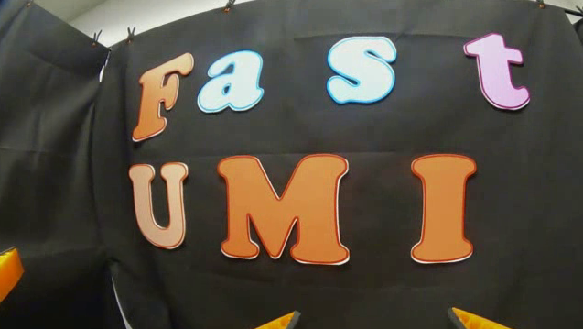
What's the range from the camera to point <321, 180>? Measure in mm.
741 mm.
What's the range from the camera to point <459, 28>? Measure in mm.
698 mm.
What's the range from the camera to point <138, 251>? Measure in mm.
1037 mm.
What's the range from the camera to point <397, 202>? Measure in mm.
677 mm.
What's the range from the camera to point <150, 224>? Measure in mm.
963 mm.
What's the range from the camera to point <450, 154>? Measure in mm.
651 mm.
